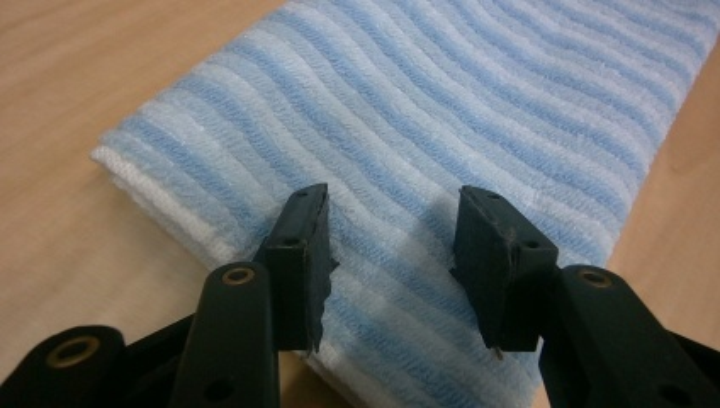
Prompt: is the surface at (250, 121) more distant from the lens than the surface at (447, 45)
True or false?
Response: False

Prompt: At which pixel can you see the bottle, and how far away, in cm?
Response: Can't see any bottle

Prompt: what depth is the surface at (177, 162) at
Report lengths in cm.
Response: 9.5 centimetres

